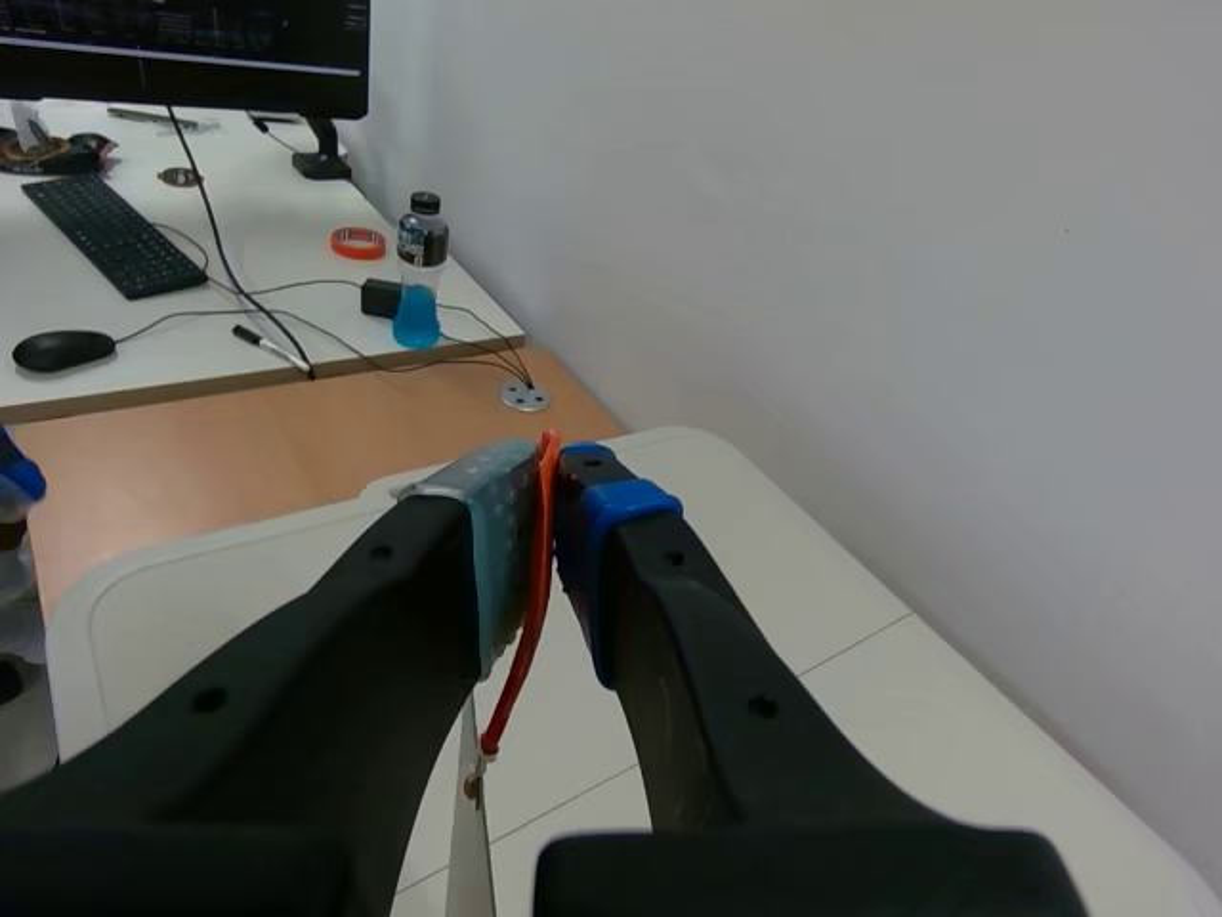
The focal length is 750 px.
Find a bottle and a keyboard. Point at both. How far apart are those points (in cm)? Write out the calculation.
Bottle: pixel (422, 230), depth ≈ 99.8 cm
Keyboard: pixel (134, 256), depth ≈ 109.5 cm
Offset across the image ≈ 45.6 cm
Depth offset = 109.5 − 99.8 = 9.7 cm
Total distance = √(offset across the image² + depth offset²) = √(45.6² + 9.7²) = 46.6 cm
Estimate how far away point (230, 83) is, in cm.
119.2
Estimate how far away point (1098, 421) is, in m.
0.571
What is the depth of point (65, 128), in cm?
140.7
